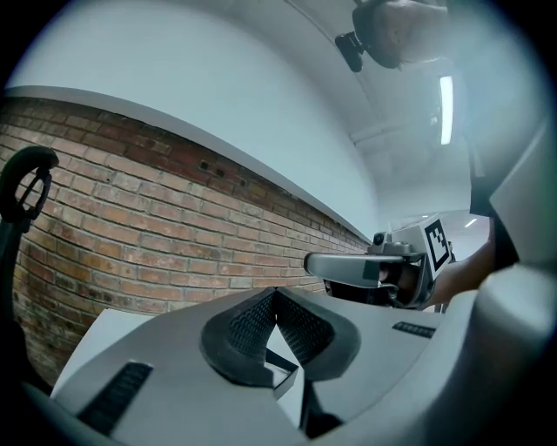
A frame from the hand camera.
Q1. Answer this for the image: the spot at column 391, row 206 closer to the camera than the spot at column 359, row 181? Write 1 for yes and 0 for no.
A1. 0

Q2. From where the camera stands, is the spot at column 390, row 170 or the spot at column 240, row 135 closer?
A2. spot at column 240, row 135

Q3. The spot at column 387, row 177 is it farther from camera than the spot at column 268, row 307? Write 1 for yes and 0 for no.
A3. 1

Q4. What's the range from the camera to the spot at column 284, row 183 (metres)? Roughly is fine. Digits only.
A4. 0.7

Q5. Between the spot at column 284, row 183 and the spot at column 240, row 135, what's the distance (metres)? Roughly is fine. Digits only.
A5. 0.3

